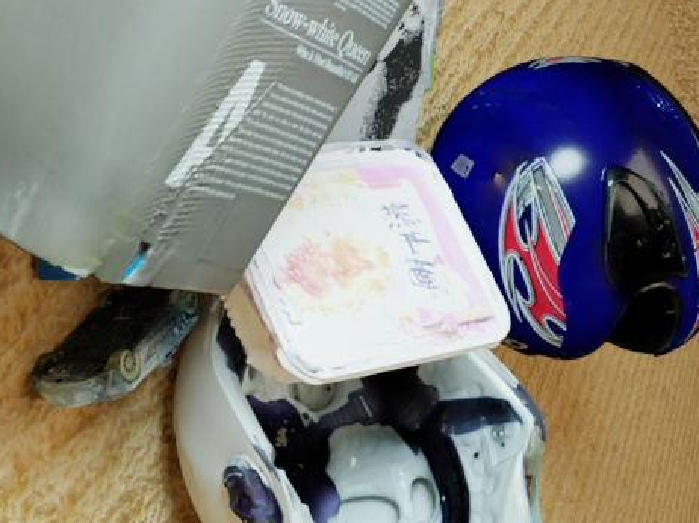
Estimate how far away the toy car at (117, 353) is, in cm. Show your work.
Edge pixels: (57, 407), (180, 290)
True size ≈ 9.1 cm
Size in the image = √((180 − 57)² + (407 − 290)²) = 170 px
Focal length ≈ 1390 px
Distance from the camera = focal length × true size ÷ size in the image = 1390 × 9.1 ÷ 170 = 74.4 cm
